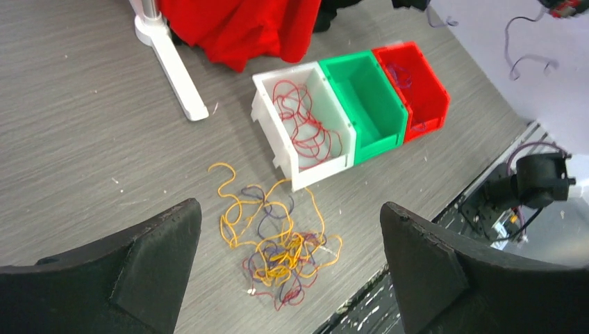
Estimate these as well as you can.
What does the white bin seen at (305, 74) measure across? Measure in inches. Roughly is fine.
About 5 in.
Sanity check: how long is the white bin seen at (305, 74) really? Measure in inches. Roughly is fine.
About 7 in.
Do you think the red plastic bin seen at (420, 90) or the white bin seen at (305, 74) is closer to the camera?
The white bin.
